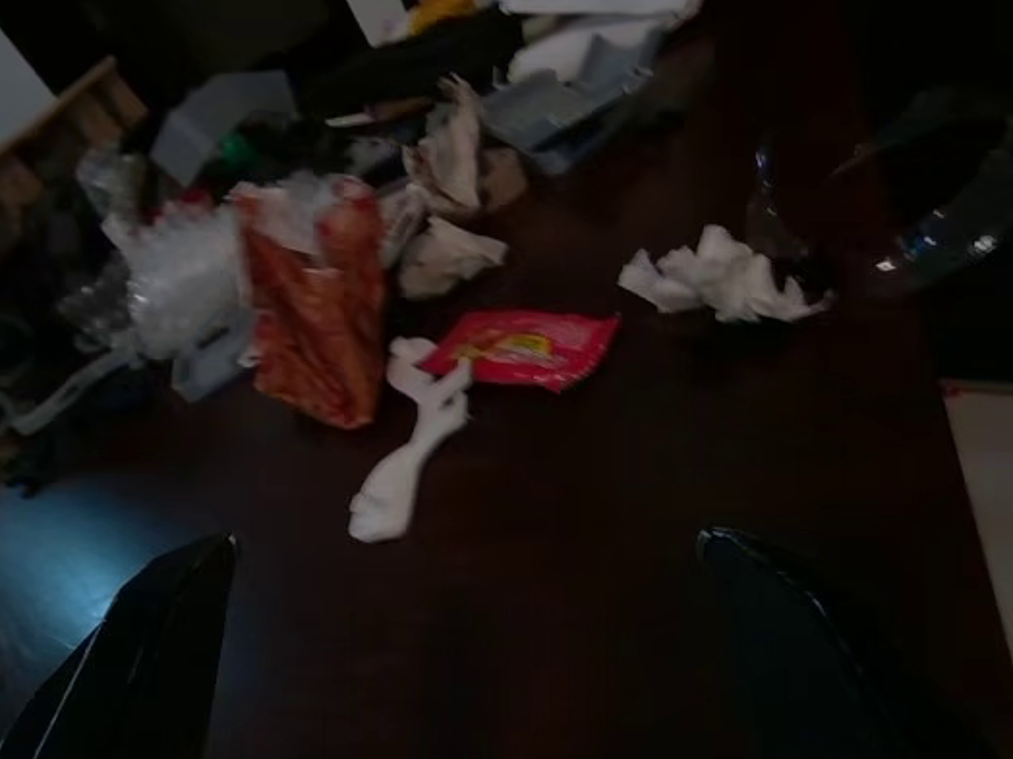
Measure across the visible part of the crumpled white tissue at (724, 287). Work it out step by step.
Actual size ≈ 2.6 cm
Edges: (718, 322), (733, 238)
Size in pixels = √((733 - 718)² + (322 - 238)²) = 85 px
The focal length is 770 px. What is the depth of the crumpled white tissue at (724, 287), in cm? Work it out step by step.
Depth = focal length × actual size / size in pixels = 770 × 2.6 / 85 = 23.6 cm
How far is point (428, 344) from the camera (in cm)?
32.5
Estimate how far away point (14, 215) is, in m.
0.559
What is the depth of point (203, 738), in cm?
9.2
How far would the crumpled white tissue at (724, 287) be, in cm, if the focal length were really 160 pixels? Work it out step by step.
Depth = focal length × actual size / size in pixels = 160 × 2.6 / 85 = 4.9 cm
